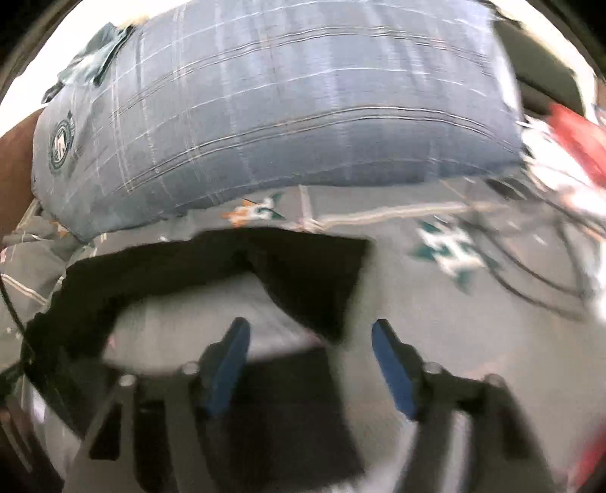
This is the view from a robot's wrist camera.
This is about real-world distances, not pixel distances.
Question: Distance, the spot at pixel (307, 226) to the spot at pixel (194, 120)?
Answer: 0.259m

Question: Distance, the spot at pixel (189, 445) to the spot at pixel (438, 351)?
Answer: 0.165m

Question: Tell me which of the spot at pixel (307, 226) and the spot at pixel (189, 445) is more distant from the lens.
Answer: the spot at pixel (307, 226)

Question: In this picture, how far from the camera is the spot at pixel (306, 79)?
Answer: 0.268m

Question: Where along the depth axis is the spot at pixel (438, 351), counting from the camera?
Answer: 0.145m

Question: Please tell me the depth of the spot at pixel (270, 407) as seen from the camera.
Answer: 0.136m

